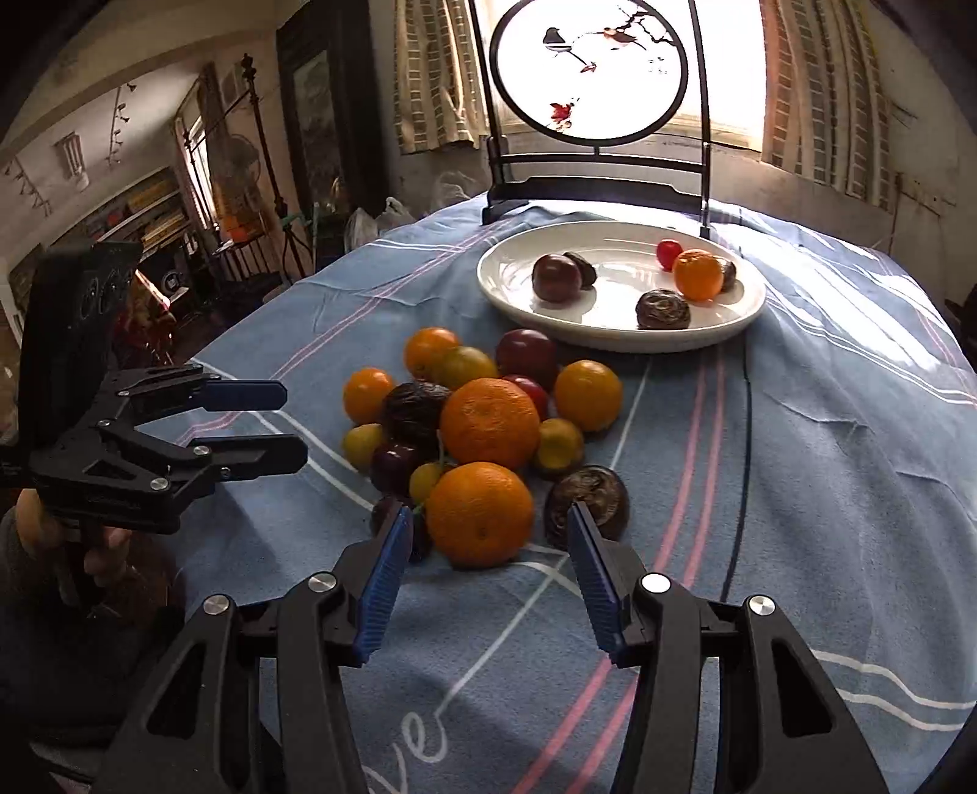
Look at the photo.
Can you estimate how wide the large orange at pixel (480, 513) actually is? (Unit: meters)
0.042 meters
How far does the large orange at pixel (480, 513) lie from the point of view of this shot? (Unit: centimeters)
13.3 centimeters
